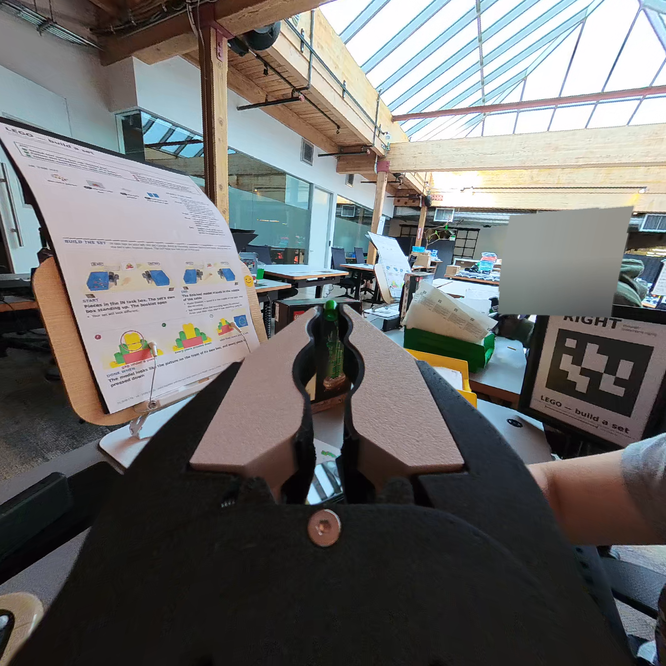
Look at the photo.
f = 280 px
[request] Distance to pixel (x=568, y=150) exceeds distance to the marker card at pixel (x=594, y=371) by how much? Report lengths in feet. No need to be exact.
[reply] 14
[request] What's the range from the camera to pixel (x=494, y=391)? Report lengths in feet. No need to be exact.
[reply] 3
[request] Q: distance between pixel (x=309, y=277) and the marker card at pixel (x=594, y=371)? Report lengths in feet. No need to be exact.
[reply] 8
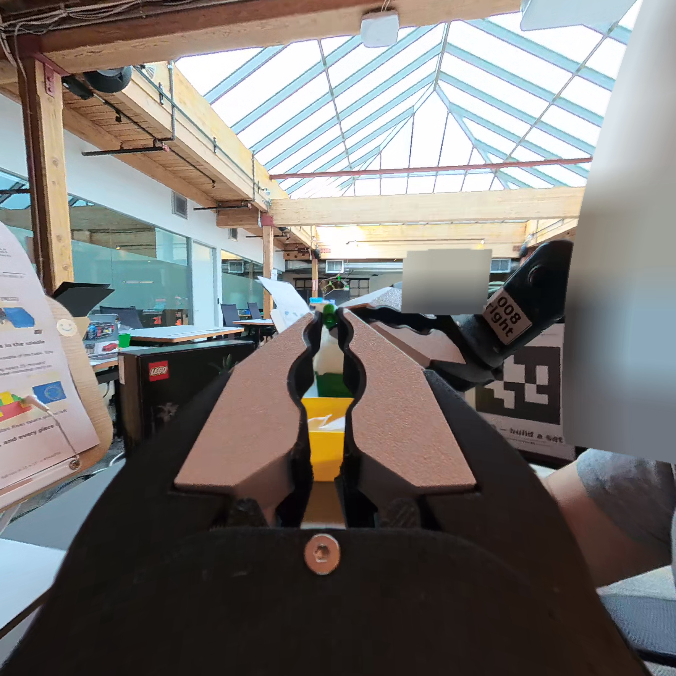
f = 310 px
[request] What's the range from the camera to pixel (x=310, y=28)? Report lengths in feet. No need to be exact.
[reply] 7
[request] Q: distance between pixel (x=479, y=380) and pixel (x=630, y=528)? Report lengths in feet. No need to be exact.
[reply] 1
